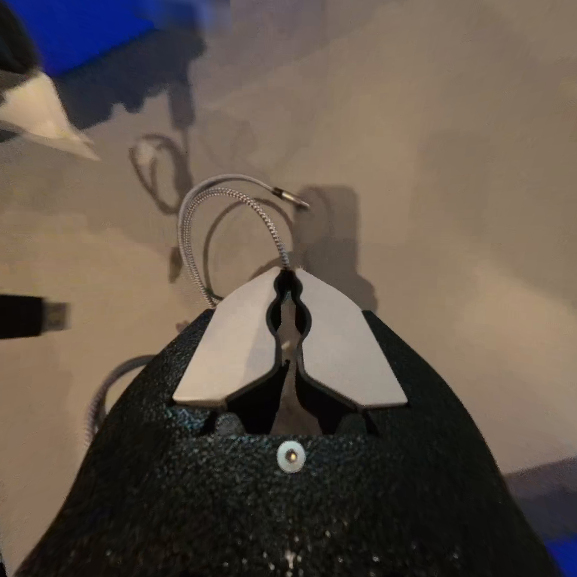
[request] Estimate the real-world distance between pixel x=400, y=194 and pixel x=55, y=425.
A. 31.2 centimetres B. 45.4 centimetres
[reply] A
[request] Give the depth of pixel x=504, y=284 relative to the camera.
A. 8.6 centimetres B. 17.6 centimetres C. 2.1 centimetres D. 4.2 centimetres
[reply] B
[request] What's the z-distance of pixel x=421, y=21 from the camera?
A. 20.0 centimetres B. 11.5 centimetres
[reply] A
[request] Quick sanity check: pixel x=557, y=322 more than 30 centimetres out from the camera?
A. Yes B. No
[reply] B
